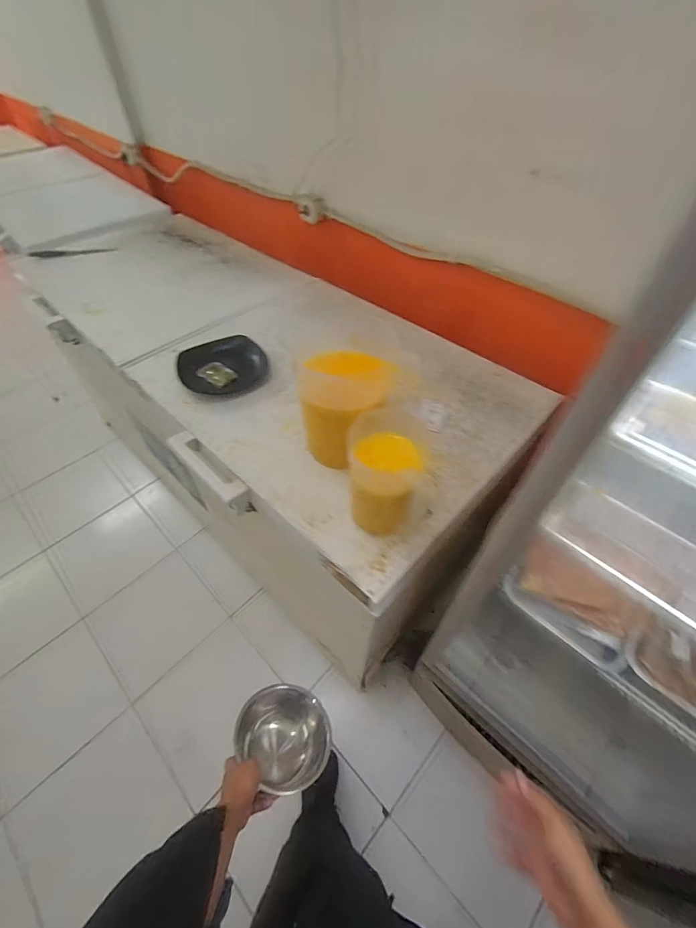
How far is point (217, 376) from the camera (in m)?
1.092
